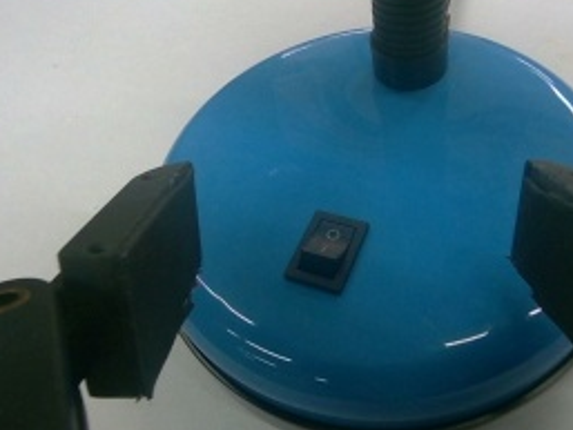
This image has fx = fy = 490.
[request] Tell me the distance from the camera to the black rocker switch at (324, 257).
[reply] Somewhere near 11.9 centimeters.
[request] To grasp the black rocker switch at (324, 257), what opening width is needed?
[reply] Around 1.4 centimeters across.
